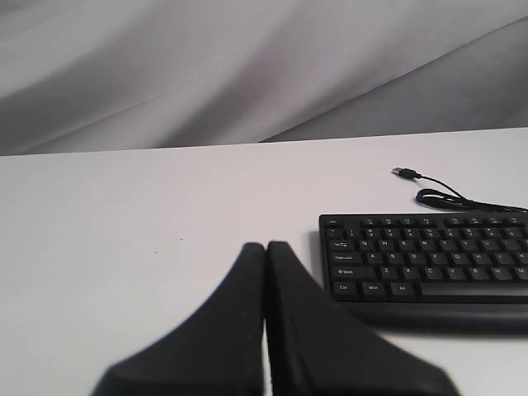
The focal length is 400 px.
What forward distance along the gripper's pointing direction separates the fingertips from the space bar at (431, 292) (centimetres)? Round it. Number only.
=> 19
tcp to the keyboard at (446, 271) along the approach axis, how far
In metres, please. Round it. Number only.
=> 0.21
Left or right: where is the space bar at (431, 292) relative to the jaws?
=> right
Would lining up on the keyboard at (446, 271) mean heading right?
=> Yes.
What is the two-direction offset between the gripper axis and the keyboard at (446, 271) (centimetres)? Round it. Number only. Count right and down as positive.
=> [16, 13]
